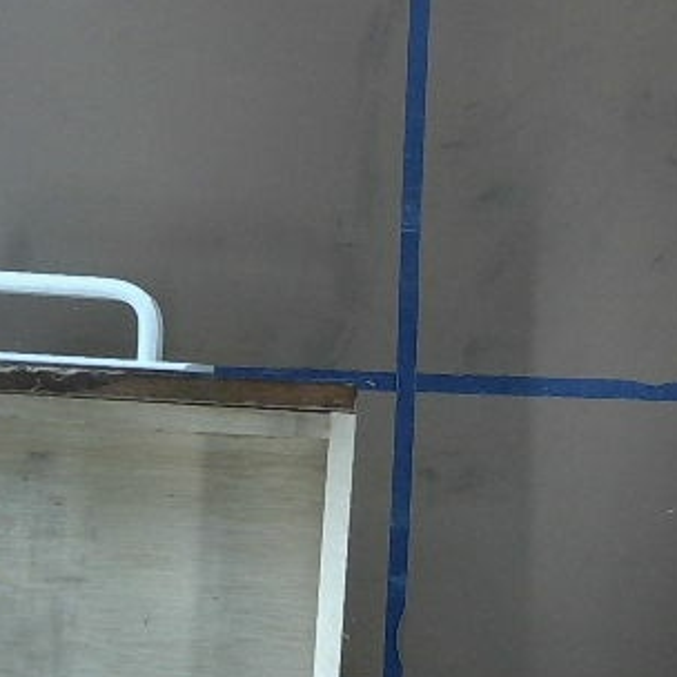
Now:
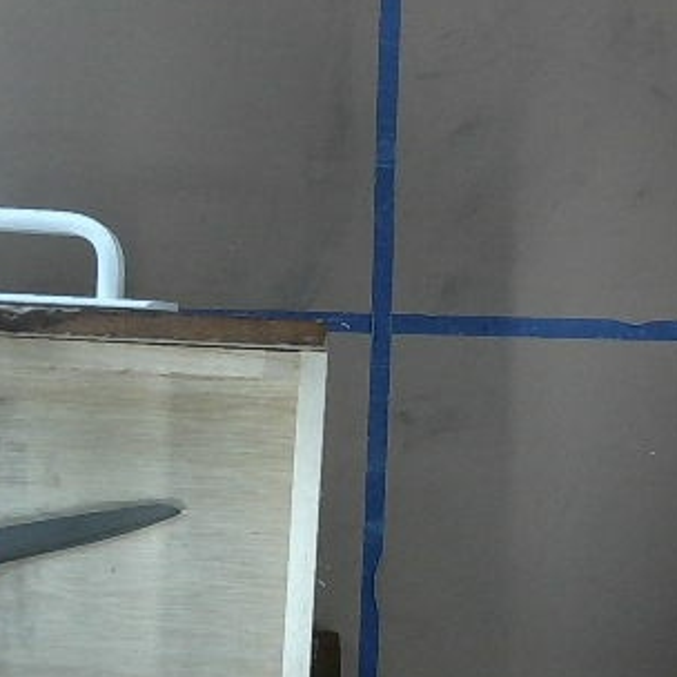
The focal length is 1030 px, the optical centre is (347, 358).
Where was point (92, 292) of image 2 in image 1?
[133, 355]
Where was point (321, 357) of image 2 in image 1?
[351, 418]
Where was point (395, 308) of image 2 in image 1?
[419, 368]
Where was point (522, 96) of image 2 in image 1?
[542, 165]
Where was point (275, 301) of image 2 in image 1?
[303, 360]
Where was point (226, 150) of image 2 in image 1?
[257, 215]
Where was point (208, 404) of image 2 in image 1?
[240, 461]
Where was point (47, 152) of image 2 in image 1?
[87, 216]
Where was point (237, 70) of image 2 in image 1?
[269, 139]
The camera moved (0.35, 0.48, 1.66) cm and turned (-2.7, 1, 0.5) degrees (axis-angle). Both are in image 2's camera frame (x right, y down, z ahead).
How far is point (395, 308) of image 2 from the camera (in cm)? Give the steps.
Match in image 1: (419, 368)
Lens distortion: small
With the camera's turn undone = (419, 368) rotated by (2.7, -1, -0.5) degrees = (401, 319)
Shift in y = 319 - 308 = 11 px
Pixels from centre = 319 - 358 = -39 px
Depth = (focal length * move down - pixels from centre * move ahead) / shift = (1030 * 0.48 - (-39) * 1.66) / 11 = (494.4 - (-64.74)) / 11 = 559.14 / 11 = 50.8 cm
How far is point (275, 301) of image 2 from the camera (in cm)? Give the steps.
Match in image 1: (303, 360)
Lens distortion: small
With the camera's turn undone = (303, 360) rotated by (2.7, -1, -0.5) degrees = (285, 312)
Shift in y = 312 - 301 = 11 px
Pixels from centre = 312 - 358 = -46 px
Depth = (focal length * move down - pixels from centre * move ahead) / shift = (1030 * 0.48 - (-46) * 1.66) / 11 = (494.4 - (-76.36)) / 11 = 570.76 / 11 = 51.9 cm
